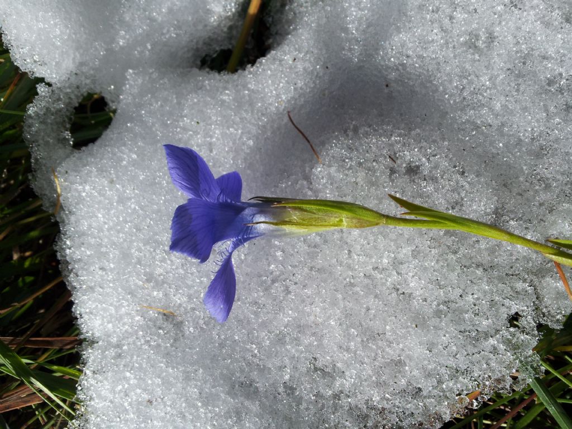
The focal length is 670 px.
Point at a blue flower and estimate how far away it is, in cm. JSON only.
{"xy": [212, 222], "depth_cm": 15.8}
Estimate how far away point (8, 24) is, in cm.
18.8
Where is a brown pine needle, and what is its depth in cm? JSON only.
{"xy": [305, 138], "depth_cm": 18.9}
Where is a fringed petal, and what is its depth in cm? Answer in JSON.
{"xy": [191, 173], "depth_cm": 15.8}
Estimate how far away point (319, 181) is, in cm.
18.5
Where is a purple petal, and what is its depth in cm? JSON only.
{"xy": [204, 227], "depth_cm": 15.5}
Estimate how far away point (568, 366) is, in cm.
18.7
